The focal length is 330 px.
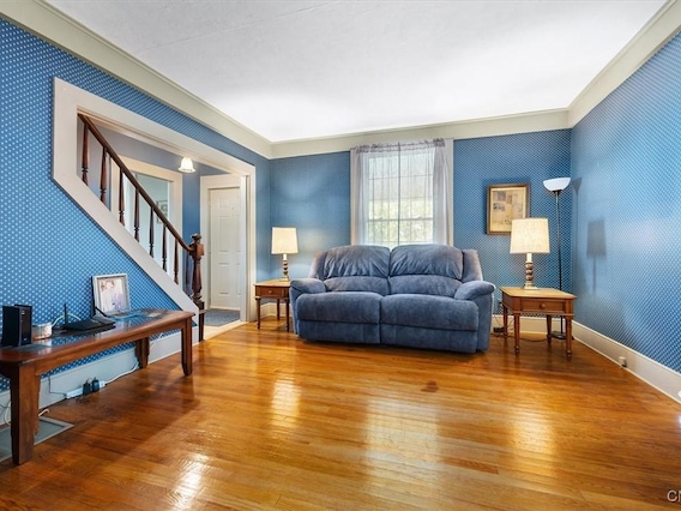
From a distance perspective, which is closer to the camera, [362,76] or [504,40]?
[504,40]

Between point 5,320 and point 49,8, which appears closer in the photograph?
point 5,320

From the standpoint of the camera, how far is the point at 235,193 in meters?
5.24

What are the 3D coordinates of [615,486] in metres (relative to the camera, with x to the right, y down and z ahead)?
(1.11, 0.94, 1.35)

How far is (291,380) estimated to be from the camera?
244cm

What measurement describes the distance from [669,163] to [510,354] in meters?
1.86

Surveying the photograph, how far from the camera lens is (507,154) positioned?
4001 mm

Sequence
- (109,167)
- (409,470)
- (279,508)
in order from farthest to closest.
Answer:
(109,167)
(409,470)
(279,508)

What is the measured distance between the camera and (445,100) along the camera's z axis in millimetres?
3451

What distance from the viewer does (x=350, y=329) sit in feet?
11.0

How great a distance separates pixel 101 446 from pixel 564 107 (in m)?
5.00

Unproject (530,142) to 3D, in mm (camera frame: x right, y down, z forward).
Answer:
(2244, -1341, 3923)

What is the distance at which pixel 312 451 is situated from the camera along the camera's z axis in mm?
1569

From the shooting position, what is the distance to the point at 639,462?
4.96ft

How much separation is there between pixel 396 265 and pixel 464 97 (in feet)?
6.38

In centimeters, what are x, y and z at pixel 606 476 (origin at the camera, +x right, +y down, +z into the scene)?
(112, 94, 141)

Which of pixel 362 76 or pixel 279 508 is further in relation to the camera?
pixel 362 76

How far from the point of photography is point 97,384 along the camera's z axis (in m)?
2.27

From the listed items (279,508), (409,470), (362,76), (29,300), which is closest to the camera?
(279,508)

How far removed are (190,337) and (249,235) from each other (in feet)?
6.83

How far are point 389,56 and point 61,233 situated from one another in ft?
8.91

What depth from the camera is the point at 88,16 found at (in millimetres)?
2076

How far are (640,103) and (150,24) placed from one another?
359 centimetres
